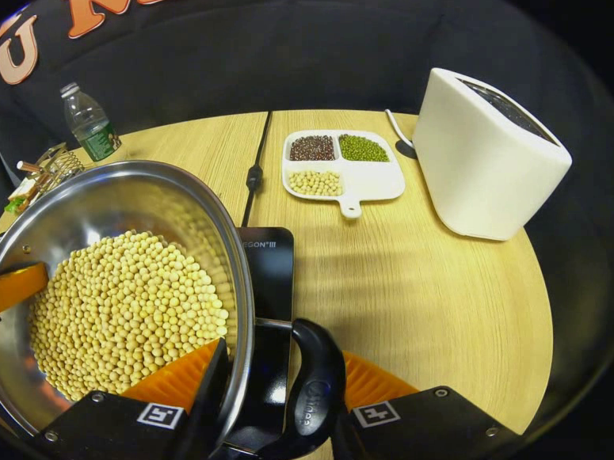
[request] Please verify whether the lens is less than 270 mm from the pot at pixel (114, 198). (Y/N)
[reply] Y.
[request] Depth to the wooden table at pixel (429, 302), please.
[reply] 233 mm.
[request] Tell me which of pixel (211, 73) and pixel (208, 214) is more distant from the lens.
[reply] Pixel (211, 73).
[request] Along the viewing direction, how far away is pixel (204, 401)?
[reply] 73 mm.
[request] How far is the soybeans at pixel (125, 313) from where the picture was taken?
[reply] 140 mm.
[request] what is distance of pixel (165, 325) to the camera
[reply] 144 mm.
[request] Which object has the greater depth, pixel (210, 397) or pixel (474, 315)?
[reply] Pixel (474, 315).
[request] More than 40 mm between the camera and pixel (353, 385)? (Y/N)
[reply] Y.
